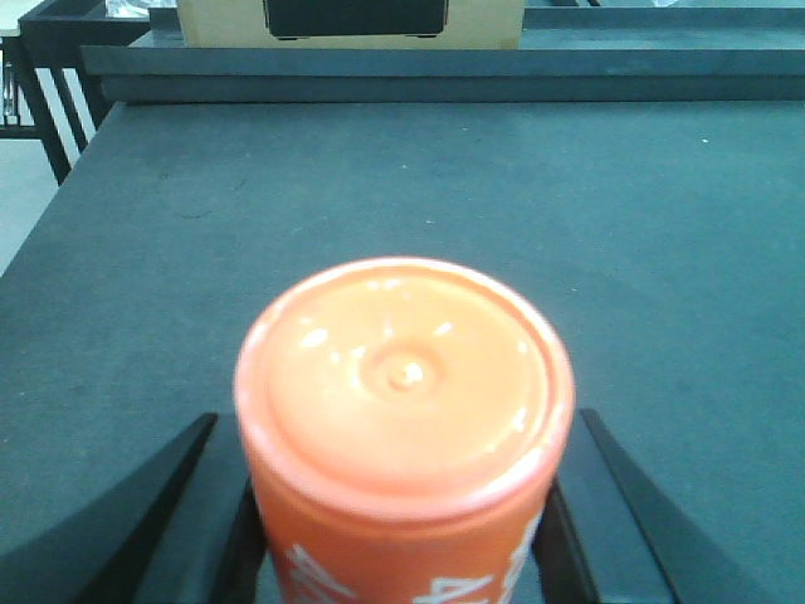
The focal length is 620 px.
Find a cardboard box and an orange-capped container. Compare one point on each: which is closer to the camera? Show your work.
Cardboard box: pixel (214, 24), depth ~ 82.9 cm
Orange-capped container: pixel (404, 386), depth ~ 9.0 cm
Depths: 9.0 < 82.9
Closer: orange-capped container
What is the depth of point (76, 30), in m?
1.192
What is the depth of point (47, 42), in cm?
120.0
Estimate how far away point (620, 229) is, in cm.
68.0
